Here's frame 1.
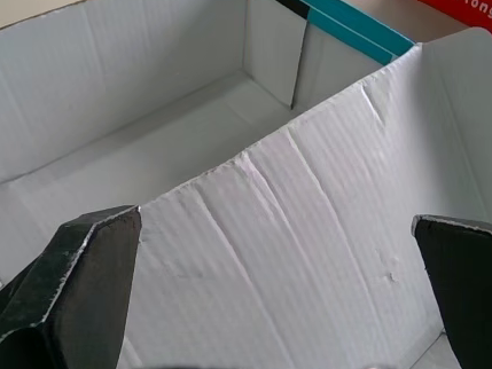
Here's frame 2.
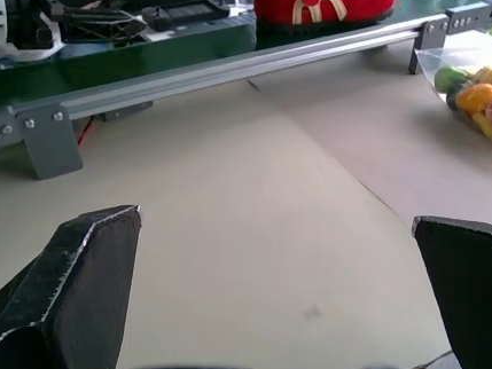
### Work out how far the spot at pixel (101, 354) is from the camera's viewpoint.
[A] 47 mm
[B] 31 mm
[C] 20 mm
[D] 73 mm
D

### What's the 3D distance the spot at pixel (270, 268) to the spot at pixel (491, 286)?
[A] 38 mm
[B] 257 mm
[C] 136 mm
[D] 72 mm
B

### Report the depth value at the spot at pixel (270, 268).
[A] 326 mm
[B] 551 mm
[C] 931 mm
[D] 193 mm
A

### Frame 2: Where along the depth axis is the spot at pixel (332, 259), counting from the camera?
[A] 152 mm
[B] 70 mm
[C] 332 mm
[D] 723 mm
C

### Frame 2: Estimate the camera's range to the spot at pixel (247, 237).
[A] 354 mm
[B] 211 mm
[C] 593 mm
A

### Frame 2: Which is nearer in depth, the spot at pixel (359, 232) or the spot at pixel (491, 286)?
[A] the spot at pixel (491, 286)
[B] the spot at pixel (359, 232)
A

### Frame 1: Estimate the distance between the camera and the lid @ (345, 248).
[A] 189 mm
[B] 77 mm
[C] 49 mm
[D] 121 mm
A

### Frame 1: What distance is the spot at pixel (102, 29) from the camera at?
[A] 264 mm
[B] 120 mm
A

